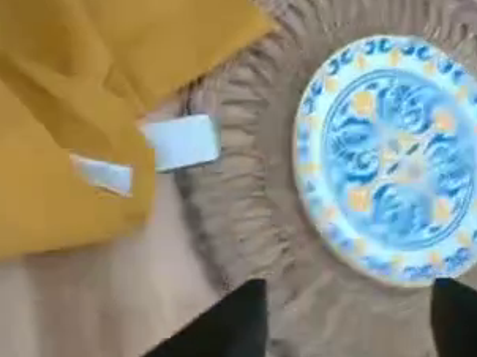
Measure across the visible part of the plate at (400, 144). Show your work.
Real size ≈ 21.0 cm
Edges: (401, 37), (401, 285)
Size in the image = 285 - 37 = 248 px
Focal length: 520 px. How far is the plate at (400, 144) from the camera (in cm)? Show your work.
Depth = focal length × real size / size in the image = 520 × 21.0 / 248 = 44.0 cm
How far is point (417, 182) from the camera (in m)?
0.434
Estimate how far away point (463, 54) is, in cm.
48.6
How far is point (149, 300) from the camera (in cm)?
34.7
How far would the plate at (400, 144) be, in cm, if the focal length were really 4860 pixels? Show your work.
Depth = focal length × real size / size in the image = 4860 × 21.0 / 248 = 411.5 cm
